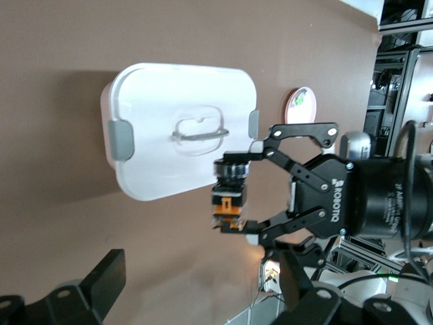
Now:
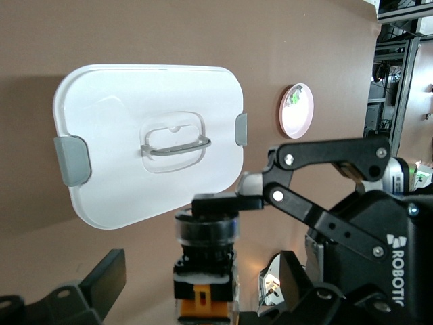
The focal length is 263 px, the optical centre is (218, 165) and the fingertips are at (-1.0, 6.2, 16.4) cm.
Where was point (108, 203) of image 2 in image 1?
[145, 178]
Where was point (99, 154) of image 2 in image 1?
[140, 136]
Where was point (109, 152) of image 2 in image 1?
[149, 135]
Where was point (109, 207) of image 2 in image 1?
[146, 181]
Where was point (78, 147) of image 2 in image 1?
[126, 129]
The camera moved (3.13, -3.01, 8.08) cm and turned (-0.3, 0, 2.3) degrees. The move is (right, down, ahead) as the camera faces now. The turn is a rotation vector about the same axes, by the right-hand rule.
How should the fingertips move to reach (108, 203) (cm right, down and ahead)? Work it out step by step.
In image 1: (145, 178)
Lens distortion: small
Without the rotation = (145, 178) rotated by (0.3, 0, -2.3) degrees = (146, 180)
Disparity in x = 146 - 108 = 38 px
Pixels from centre = 146 - 218 = -72 px
Depth = (focal length × move right - pixels from centre × move ahead) / disparity = (263 × 3.13 - (-72) × 8.08) / 38 = (823.19 - (-581.76)) / 38 = 1404.95 / 38 = 37.0 cm
Right of the camera = (x - centre x) × depth / focal length = (108 - 218) × 37.0 / 263 = -15.5 cm
Down from the camera = (y - centre y) × depth / focal length = (203 - 165) × 37.0 / 263 = 5.3 cm
Offset = (right, down, depth) - fingertips = (-15.5, 5.3, 37.0) - (-1.0, 6.2, 16.4) = (-14.5, -0.9, 20.6) cm
If I closed now, would that point be between the fingertips? no
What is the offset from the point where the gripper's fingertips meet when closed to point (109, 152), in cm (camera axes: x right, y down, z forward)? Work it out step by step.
In image 1: (149, 135)
Lens distortion: small
Without the rotation = (149, 135) rotated by (0.3, 0, -2.3) degrees = (148, 136)
Disparity in x = 148 - 109 = 39 px
Pixels from centre = 148 - 218 = -70 px
Depth = (focal length × move right - pixels from centre × move ahead) / disparity = (263 × 3.13 - (-70) × 8.08) / 39 = (823.19 - (-565.6)) / 39 = 1388.79 / 39 = 35.6 cm
Right of the camera = (x - centre x) × depth / focal length = (109 - 218) × 35.6 / 263 = -14.8 cm
Down from the camera = (y - centre y) × depth / focal length = (152 - 165) × 35.6 / 263 = -1.8 cm
Offset = (right, down, depth) - fingertips = (-14.8, -1.8, 35.6) - (-1.0, 6.2, 16.4) = (-13.8, -8.0, 19.2) cm
If I closed now, would that point be between the fingertips? no
